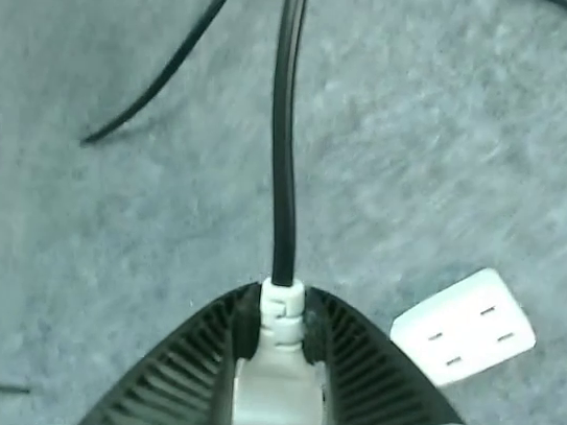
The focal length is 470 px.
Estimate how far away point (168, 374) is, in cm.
8.9
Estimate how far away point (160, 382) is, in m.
0.087
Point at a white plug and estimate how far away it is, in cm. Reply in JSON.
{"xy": [471, 327], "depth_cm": 17.7}
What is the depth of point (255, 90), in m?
0.196
